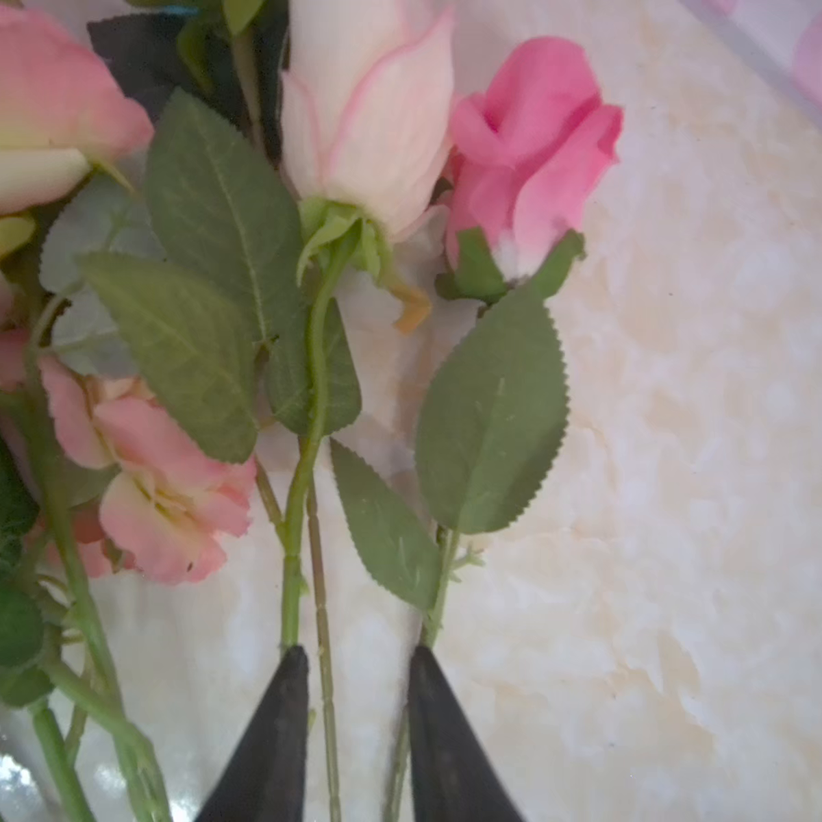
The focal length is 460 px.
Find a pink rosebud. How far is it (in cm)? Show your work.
Position in the image: (534, 132)
Edges: (459, 155), (617, 160)
Span in pixels = √((617 − 459)² + (160 − 155)²) = 158 px
Physical span ≈ 4.8 cm
Depth = focal length × physical span / span in pixels = 460 × 4.8 / 158 = 14.0 cm
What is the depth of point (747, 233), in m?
0.195
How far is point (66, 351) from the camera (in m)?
0.092
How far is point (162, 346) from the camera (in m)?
0.087
